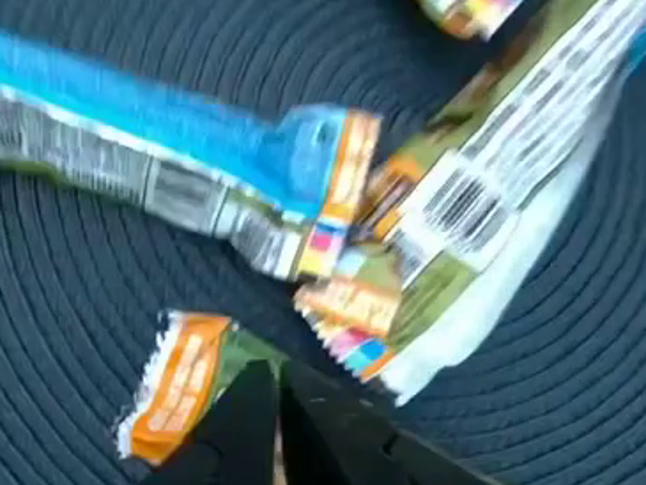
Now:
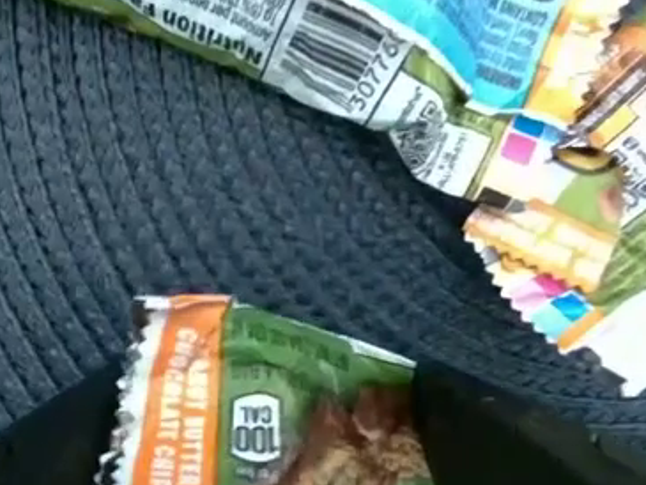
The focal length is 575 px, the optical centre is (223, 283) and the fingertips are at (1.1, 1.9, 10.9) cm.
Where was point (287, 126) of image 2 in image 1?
[168, 238]
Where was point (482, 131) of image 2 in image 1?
[295, 233]
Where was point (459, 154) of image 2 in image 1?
[282, 249]
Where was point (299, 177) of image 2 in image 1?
[181, 273]
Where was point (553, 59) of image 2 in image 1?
[335, 183]
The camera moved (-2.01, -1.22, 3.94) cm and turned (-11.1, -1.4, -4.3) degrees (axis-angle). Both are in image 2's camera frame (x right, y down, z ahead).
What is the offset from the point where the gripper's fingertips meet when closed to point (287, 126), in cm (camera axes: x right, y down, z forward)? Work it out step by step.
Same point in image 1: (168, 238)
Lens distortion: small
Without the rotation = (168, 238) rotated by (11.1, 1.4, 4.3) degrees = (188, 119)
Disparity in x = 188 - 287 = -99 px
Pixels from centre = 188 - 223 = -35 px
Depth = (focal length * move right - pixels from centre * move ahead) / disparity = (575 * (-2.01) - (-35) * 3.94) / (-99) = (-1155.75 - (-137.9)) / (-99) = -1017.85 / (-99) = 10.3 cm
Right of the camera = (x - centre x) * depth / focal length = (287 - 223) * 10.3 / 575 = 1.1 cm
Down from the camera = (y - centre y) * depth / focal length = (126 - 283) * 10.3 / 575 = -2.8 cm
From the fingertips = (right, down, depth) - fingertips = (1.1, -2.8, 10.3) - (1.1, 1.9, 10.9) = (0.0, -4.7, -0.6) cm
Is that point where the fingertips would close? no
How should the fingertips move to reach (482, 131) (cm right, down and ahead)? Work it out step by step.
Same point in image 1: (295, 233)
Lens distortion: small
Without the rotation = (295, 233) rotated by (11.1, 1.4, 4.3) degrees = (320, 123)
Disparity in x = 320 - 482 = -162 px
Pixels from centre = 320 - 223 = 97 px
Depth = (focal length * move right - pixels from centre * move ahead) / disparity = (575 * (-2.01) - 97 * 3.94) / (-162) = (-1155.75 - 382.18) / (-162) = -1537.93 / (-162) = 9.5 cm
Right of the camera = (x - centre x) * depth / focal length = (482 - 223) * 9.5 / 575 = 4.3 cm
Down from the camera = (y - centre y) * depth / focal length = (131 - 283) * 9.5 / 575 = -2.5 cm
From the fingertips = (right, down, depth) - fingertips = (4.3, -2.5, 9.5) - (1.1, 1.9, 10.9) = (3.2, -4.4, -1.4) cm
Is that point where the fingertips would close? no
